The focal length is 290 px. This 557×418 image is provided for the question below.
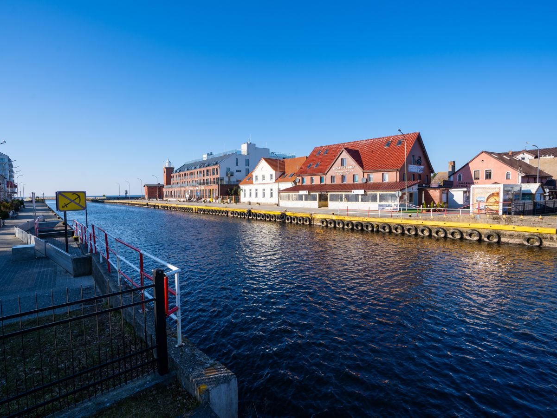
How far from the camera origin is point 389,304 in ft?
39.3

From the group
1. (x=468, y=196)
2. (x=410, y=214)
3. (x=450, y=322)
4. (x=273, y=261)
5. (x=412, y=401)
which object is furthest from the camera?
(x=468, y=196)

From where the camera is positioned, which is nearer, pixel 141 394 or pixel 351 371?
pixel 141 394

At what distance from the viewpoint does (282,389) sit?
23.4 feet

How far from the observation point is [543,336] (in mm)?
9524

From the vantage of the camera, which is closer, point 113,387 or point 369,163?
point 113,387

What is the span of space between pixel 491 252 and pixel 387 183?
73.3 feet

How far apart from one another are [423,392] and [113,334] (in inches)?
294

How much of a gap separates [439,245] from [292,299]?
16563 millimetres

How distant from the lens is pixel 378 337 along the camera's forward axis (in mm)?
9405

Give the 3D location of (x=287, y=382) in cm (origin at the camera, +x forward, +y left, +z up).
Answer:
(740, -21, -434)

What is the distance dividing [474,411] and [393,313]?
465 cm

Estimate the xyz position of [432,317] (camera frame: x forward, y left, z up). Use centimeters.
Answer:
(1082, -557, -395)

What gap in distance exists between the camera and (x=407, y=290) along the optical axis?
1353 centimetres

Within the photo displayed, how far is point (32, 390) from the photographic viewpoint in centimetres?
385

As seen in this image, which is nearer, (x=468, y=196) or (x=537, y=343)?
(x=537, y=343)

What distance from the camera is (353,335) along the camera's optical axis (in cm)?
953

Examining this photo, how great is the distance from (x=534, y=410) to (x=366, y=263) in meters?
11.9

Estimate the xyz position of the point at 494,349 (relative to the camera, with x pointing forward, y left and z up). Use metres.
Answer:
(8.87, -6.37, -4.15)

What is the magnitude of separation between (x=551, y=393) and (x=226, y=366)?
7.90 m

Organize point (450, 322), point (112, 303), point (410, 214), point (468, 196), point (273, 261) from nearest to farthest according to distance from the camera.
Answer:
point (112, 303) < point (450, 322) < point (273, 261) < point (410, 214) < point (468, 196)

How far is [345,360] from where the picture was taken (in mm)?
8241

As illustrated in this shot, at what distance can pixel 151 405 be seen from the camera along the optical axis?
445 centimetres
